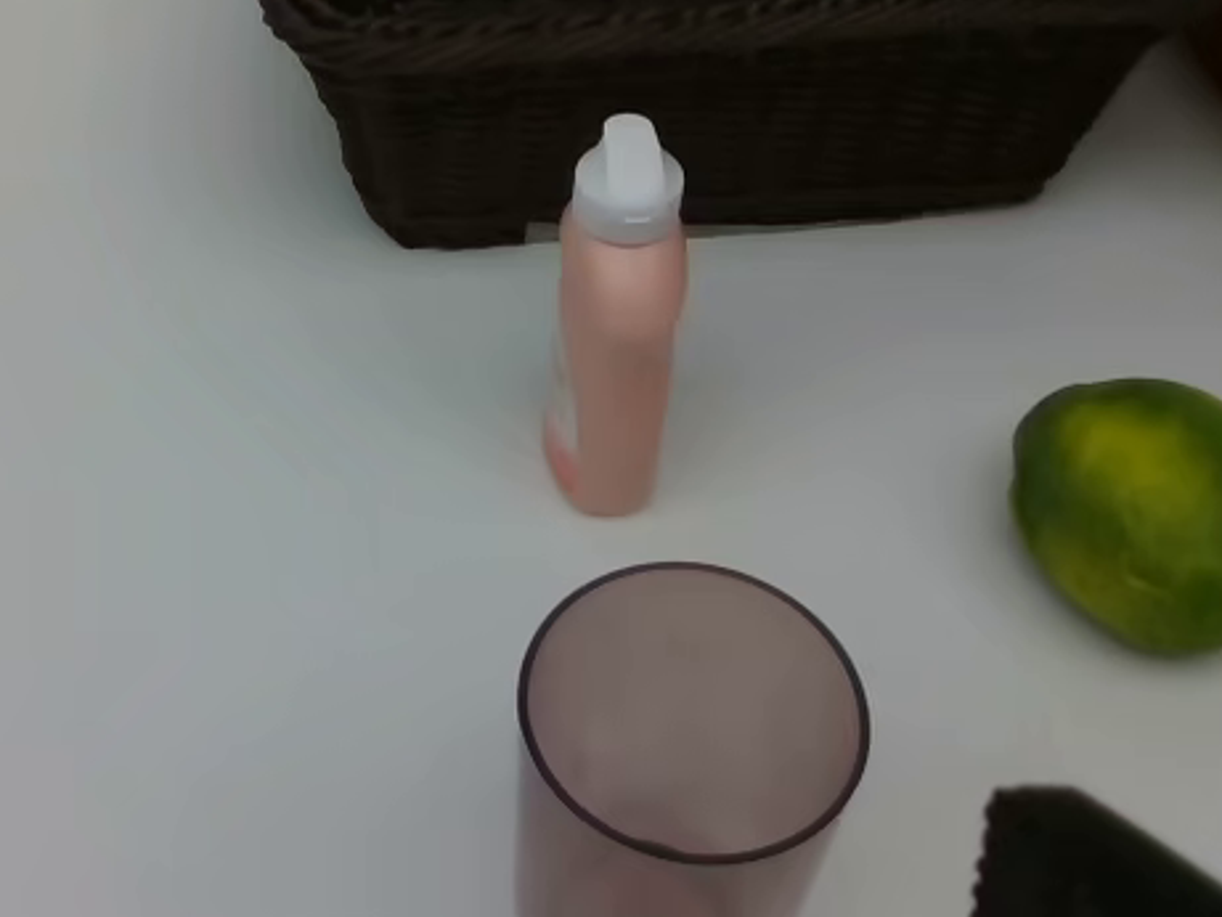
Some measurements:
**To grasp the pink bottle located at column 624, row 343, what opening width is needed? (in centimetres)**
3.1

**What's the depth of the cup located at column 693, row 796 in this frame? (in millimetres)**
389

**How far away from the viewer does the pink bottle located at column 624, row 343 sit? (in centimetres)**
41.9

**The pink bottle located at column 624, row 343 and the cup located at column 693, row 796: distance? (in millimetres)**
116

